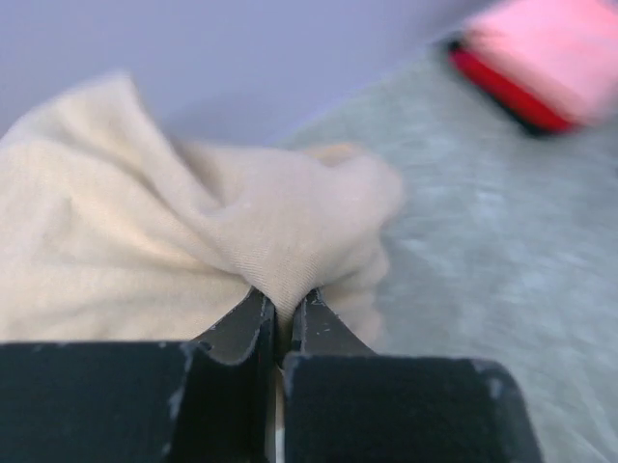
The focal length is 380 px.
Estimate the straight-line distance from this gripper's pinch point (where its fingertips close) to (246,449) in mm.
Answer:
86

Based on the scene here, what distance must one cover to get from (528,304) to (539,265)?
62 millimetres

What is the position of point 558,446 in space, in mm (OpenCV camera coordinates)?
(303, 257, 452)

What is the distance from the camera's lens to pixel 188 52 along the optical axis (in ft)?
1.23

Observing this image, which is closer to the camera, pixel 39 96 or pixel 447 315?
pixel 39 96

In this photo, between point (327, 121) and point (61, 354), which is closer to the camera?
point (61, 354)

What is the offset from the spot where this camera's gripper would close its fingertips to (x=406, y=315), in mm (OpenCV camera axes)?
(137, 91, 352)

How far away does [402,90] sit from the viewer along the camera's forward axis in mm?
638

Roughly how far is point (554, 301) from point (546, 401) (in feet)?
0.44

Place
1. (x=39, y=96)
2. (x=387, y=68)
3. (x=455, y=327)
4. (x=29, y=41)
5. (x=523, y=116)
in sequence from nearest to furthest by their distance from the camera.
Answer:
(x=29, y=41), (x=39, y=96), (x=455, y=327), (x=523, y=116), (x=387, y=68)

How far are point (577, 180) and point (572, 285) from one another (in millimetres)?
177

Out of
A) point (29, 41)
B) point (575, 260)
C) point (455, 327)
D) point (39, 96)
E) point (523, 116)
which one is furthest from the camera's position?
point (523, 116)

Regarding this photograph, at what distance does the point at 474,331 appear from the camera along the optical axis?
49.7 centimetres

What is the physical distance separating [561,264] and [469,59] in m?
0.36

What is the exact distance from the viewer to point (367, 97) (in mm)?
628

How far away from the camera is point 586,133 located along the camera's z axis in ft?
2.03

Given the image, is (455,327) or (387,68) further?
(387,68)

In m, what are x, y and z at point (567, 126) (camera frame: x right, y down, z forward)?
(0.390, -0.161, 0.561)

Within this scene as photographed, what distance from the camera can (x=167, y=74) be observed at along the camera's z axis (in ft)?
1.25

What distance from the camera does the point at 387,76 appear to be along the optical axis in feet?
2.12

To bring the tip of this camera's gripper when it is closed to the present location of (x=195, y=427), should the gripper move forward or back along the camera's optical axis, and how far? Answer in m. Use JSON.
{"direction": "back", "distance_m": 0.110}

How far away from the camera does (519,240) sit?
546mm

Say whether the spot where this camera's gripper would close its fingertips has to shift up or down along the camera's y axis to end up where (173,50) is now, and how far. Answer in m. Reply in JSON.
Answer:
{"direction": "up", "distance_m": 0.195}

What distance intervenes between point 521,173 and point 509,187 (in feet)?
0.12

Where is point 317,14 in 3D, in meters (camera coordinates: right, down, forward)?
(0.011, -0.259, 0.443)

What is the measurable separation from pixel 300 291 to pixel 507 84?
0.63 metres

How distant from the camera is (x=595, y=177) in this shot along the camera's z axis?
59.0 centimetres
